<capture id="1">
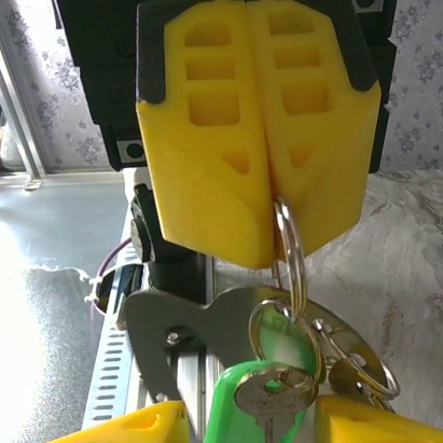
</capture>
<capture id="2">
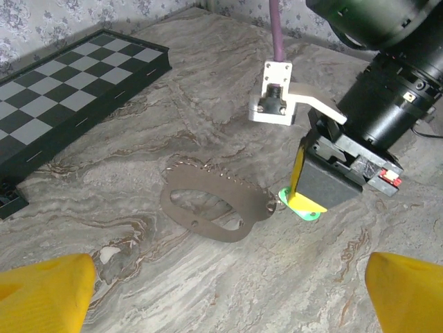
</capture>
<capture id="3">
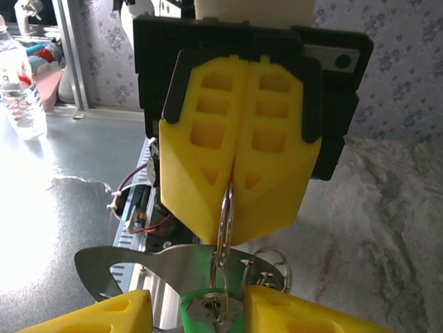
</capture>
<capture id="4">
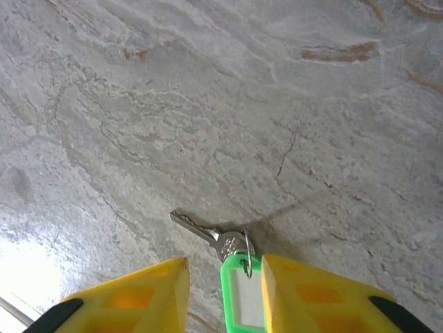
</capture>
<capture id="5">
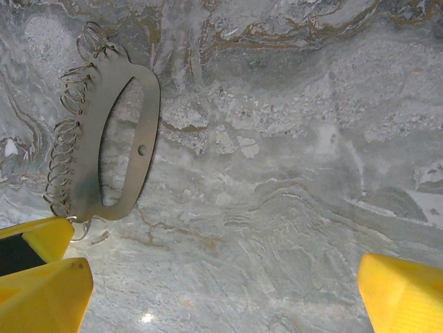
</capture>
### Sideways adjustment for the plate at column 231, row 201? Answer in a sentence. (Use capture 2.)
That's 0.5 cm right.

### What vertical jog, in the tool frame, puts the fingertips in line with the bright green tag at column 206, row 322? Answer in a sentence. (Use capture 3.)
Moving 1.9 cm down aligns it.

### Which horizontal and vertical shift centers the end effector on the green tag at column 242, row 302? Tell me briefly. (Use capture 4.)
0.8 cm right and 3.5 cm down, roughly.

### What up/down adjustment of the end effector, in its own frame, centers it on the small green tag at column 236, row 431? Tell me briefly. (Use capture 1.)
Just 0.5 cm down.

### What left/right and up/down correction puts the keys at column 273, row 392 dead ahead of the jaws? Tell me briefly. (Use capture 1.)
0.4 cm right and 0.8 cm up in the gripper's frame.

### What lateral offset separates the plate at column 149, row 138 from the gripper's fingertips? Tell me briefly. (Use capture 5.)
Looks like 5.6 cm left.

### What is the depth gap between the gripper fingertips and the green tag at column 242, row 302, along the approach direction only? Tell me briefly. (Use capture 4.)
Around 1.4 cm to go.

